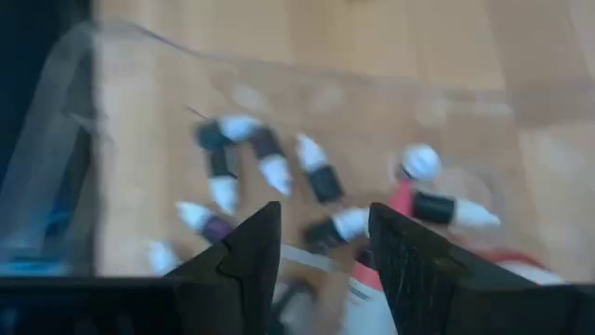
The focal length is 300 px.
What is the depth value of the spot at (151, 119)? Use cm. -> 25.3
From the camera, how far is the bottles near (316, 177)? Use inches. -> 8.1
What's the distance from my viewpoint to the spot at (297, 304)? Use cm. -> 20.2
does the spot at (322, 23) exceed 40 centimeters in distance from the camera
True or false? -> false
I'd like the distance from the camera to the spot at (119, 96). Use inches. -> 10.4
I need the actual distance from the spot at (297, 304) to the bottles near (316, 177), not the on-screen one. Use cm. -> 8.6
